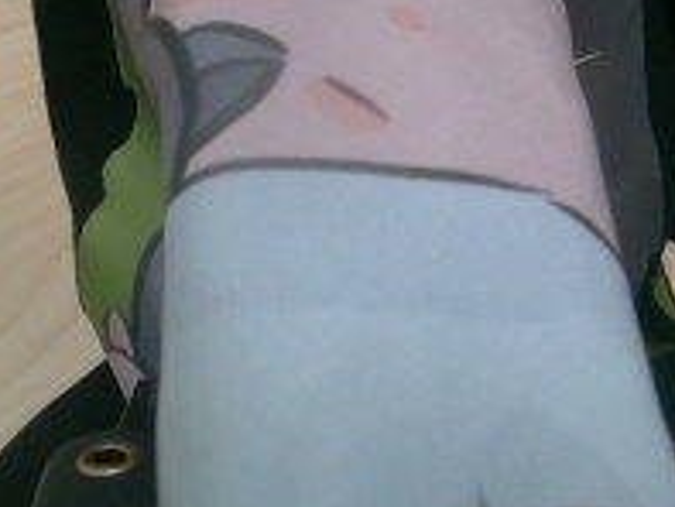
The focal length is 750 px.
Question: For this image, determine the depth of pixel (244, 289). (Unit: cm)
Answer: It's about 6.5 cm away.

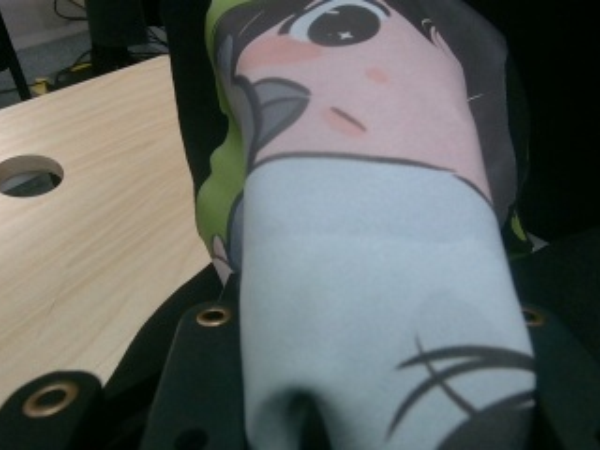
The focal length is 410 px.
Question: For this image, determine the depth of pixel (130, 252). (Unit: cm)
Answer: It's about 30.4 cm away.

